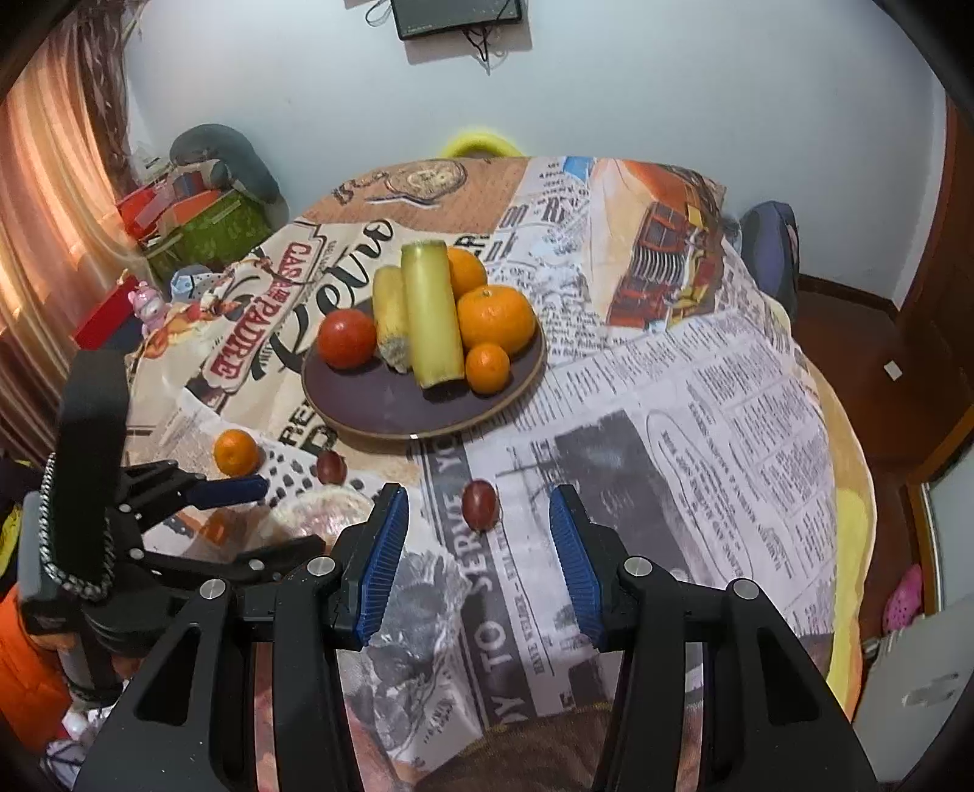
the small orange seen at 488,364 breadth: 1.2 inches
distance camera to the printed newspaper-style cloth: 9.3 inches
